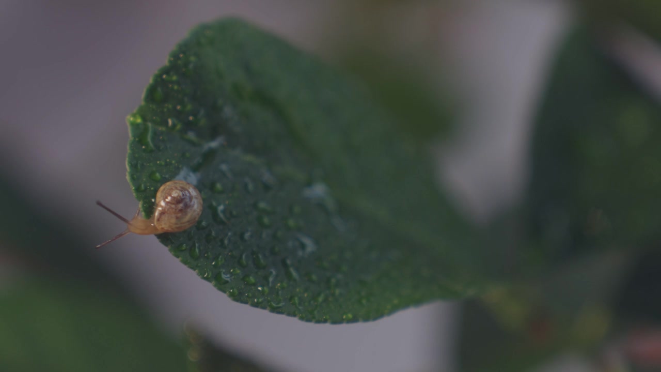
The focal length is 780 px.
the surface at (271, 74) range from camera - 88 millimeters
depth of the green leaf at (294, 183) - 84 millimeters
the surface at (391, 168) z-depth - 103 millimeters
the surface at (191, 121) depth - 75 millimeters
